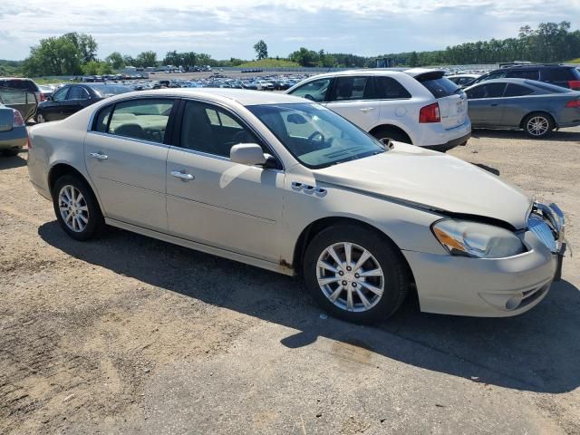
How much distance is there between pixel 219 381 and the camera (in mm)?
3004

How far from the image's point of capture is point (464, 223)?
3279 millimetres

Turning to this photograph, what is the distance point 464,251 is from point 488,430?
3.49 feet

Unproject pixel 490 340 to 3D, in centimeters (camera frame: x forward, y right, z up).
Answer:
(346, 135, -83)

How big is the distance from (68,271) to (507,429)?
3.70 metres

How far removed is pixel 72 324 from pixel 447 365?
2562 mm

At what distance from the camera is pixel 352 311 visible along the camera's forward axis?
363 cm

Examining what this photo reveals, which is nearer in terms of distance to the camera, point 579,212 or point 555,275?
point 555,275

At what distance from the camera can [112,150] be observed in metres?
4.72

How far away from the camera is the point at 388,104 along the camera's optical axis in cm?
838

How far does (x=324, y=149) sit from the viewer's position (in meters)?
4.21

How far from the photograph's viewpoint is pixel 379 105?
848 cm

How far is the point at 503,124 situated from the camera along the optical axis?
13.1 metres

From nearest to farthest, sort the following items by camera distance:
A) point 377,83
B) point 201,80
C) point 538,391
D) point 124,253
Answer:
point 538,391
point 124,253
point 377,83
point 201,80

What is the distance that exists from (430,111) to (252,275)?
15.9ft

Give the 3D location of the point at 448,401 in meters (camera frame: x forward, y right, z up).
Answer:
(2.82, 0.87, -1.01)

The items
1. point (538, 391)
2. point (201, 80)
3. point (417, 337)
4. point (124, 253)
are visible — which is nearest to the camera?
point (538, 391)

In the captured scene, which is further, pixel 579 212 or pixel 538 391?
pixel 579 212

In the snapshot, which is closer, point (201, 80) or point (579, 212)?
point (579, 212)

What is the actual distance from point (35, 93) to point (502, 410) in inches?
689

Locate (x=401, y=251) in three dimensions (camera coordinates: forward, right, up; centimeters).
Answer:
(336, 73, -22)

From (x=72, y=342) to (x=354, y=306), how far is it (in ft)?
6.33

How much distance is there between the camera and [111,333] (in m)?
3.54
